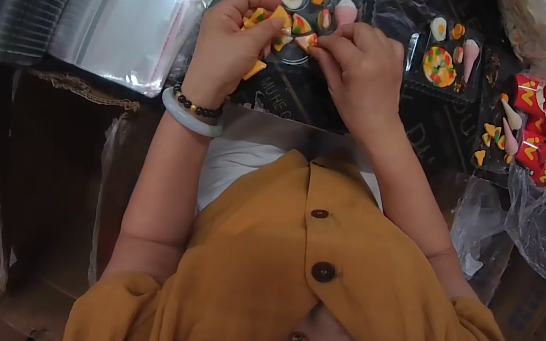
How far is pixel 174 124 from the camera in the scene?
0.826 feet

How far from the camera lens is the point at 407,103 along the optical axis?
34.9 cm

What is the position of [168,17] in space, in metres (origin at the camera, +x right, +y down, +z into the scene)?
(-0.126, -0.180, 0.283)

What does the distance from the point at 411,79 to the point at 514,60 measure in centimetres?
26.8

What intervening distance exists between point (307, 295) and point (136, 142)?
0.897 ft

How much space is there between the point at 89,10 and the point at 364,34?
0.341 meters

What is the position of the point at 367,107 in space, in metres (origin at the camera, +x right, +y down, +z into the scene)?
(0.088, -0.057, 0.249)

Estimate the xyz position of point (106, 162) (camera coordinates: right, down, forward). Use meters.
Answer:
(-0.198, -0.006, 0.293)

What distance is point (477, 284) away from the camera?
74.8cm

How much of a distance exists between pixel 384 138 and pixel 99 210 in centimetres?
35.5

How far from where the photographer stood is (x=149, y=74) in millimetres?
296

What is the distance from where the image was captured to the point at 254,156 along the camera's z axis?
43.1cm

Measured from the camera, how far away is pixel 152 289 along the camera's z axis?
20.4 centimetres

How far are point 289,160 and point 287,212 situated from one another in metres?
0.107

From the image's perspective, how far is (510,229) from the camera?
0.429 meters

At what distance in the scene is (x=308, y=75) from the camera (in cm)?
32.8

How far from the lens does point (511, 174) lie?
0.386m

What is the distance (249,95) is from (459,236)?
710 millimetres
